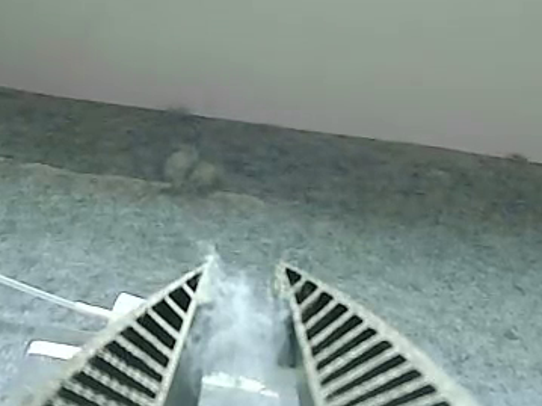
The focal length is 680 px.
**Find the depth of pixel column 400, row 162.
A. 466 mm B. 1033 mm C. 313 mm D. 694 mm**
A

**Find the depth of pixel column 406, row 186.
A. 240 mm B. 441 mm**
B

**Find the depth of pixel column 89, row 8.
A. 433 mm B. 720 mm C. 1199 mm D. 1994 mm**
A

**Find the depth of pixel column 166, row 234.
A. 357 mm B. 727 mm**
A

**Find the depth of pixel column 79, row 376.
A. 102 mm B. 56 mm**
A

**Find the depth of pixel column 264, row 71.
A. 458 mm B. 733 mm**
A

